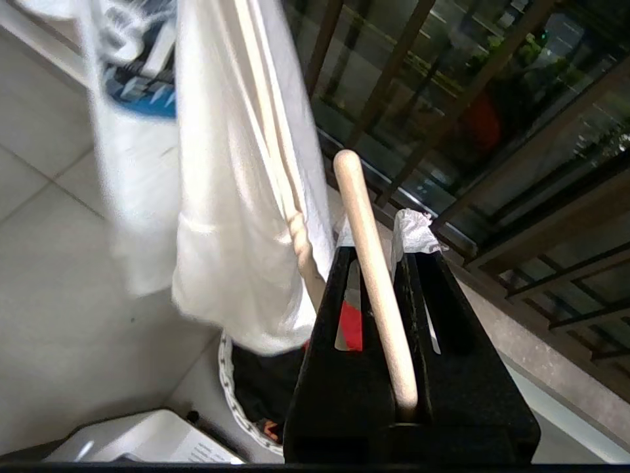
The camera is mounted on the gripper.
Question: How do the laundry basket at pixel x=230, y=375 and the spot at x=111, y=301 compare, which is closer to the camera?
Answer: The laundry basket at pixel x=230, y=375.

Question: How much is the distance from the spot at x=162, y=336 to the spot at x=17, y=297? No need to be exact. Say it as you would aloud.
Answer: Fourteen inches.

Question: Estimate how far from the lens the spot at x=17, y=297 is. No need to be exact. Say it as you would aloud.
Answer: Forty-three inches.

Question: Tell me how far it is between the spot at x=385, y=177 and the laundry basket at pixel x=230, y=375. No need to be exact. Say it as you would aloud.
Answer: Twenty-one inches.

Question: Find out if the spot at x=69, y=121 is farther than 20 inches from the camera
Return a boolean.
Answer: True

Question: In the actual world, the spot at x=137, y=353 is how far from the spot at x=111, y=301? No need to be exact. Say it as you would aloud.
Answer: Six inches.

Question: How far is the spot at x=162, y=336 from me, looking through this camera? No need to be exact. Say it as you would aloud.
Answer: Forty-four inches.

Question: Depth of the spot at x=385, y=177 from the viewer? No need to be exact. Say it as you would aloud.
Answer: Thirty-eight inches.

